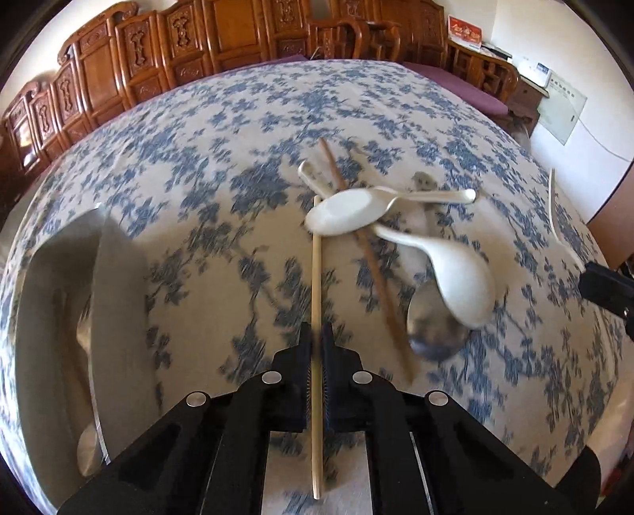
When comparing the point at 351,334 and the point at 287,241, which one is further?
the point at 287,241

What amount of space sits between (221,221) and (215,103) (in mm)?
278

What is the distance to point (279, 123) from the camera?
245 mm

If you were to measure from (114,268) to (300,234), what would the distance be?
12.4 cm

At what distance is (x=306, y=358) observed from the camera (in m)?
0.092

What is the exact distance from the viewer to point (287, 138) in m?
0.227

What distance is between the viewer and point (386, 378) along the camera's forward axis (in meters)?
0.118

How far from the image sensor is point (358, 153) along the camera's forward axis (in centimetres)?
21.1

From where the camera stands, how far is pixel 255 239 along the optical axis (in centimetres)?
16.2

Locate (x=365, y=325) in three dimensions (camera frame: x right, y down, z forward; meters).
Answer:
(0.028, 0.031, 0.133)

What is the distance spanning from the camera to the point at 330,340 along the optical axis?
0.103 m

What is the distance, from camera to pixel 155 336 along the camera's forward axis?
127 mm

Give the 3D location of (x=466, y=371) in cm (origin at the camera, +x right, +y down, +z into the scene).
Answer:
(9.0, 6.1, 11.6)

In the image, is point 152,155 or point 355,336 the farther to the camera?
point 152,155

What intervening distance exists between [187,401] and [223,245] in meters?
0.116

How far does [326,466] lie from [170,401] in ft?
0.309

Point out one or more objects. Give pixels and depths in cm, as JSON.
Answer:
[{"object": "metal spoon", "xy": [434, 337], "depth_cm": 12.3}, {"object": "small white spoon", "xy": [349, 212], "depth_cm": 15.0}, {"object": "pale chopstick", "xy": [316, 277], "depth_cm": 14.4}, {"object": "darker chopstick", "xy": [380, 277], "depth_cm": 14.6}, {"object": "big white spoon", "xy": [456, 277], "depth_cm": 12.2}, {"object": "metal tray", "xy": [119, 301], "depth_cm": 10.5}]

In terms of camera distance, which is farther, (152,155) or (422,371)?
(152,155)
